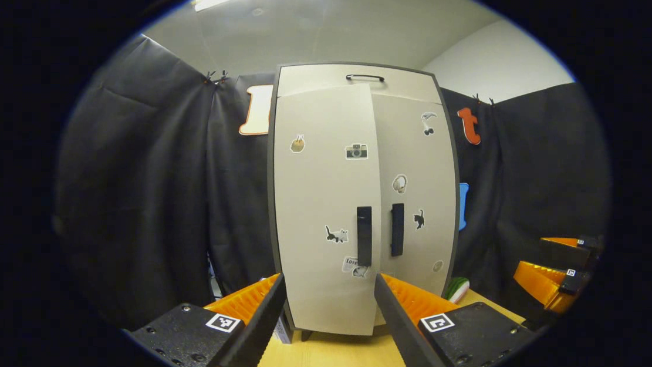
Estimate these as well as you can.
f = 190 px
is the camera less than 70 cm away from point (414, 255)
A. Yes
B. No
A
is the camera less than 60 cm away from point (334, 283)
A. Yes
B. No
A
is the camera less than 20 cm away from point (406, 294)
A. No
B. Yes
B
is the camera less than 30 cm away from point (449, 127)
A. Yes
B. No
B
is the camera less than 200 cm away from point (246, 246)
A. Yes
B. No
A
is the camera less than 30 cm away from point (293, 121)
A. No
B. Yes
A
